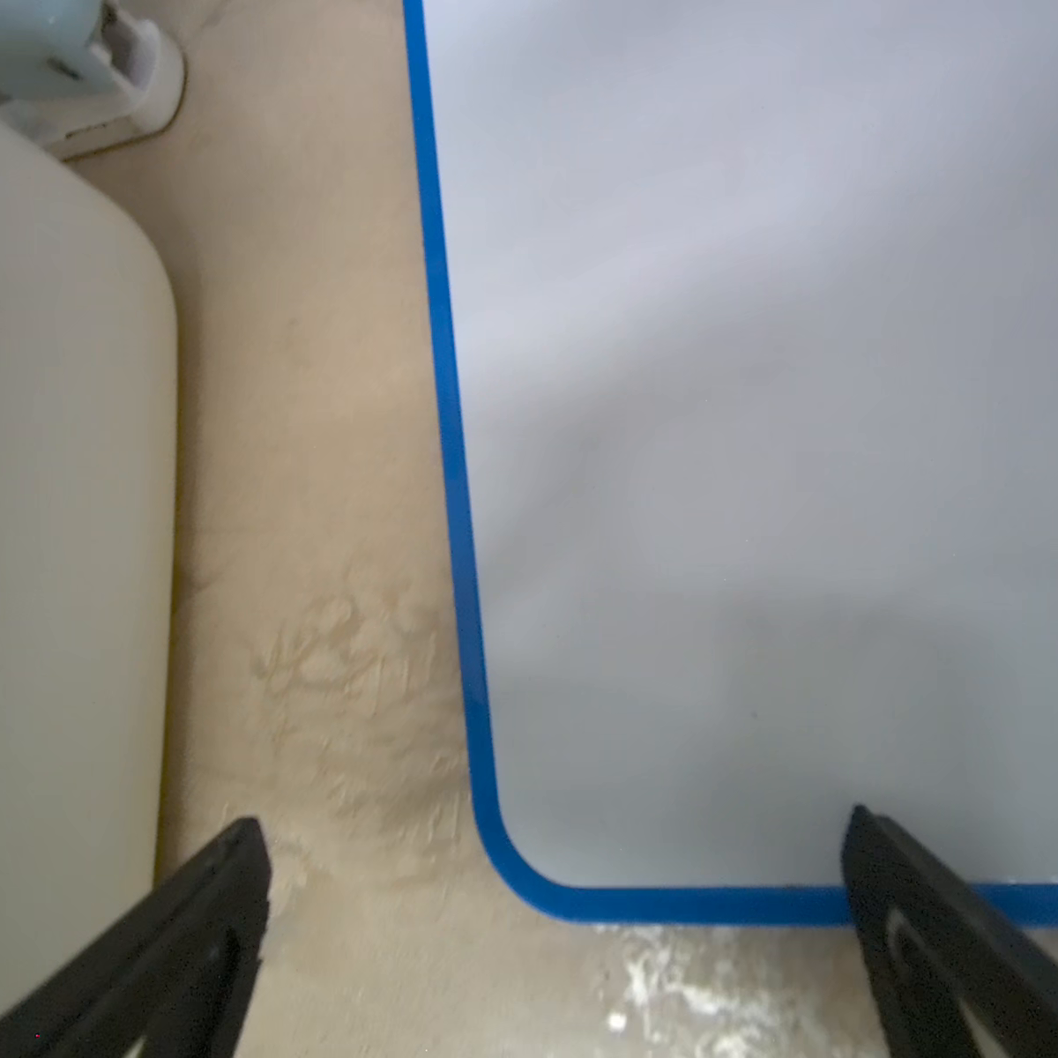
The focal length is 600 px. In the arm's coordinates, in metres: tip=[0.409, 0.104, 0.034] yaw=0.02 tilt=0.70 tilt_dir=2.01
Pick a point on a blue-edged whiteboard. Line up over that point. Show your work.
Blue-edged whiteboard: pixel (926, 310)
Spot straight below the gripper: (606, 817)
Offset right in the image: about 0.062 m
Offset up in the image: about 0.089 m
Image right, in the arm's axes = (cos(yaw), sin(yaw)) = (cos(0.02), sin(0.02)) = (1.000, 0.020)
Image up, in the arm's axes = (-sin(yaw), cos(yaw)) = (-0.020, 1.000)
Move = offset right * image right + offset up * image up = 0.062 * (1.000, 0.020) + 0.089 * (-0.020, 1.000) = (0.060, 0.090) m
Target = tip + move = (0.409, 0.104) + (0.060, 0.090) = (0.469, 0.194) m
Distance to move = sqrt(0.060^2 + 0.090^2) = 0.108 m
Lined up already (within 0.02 m)? 0.108 >= 0.02, so no
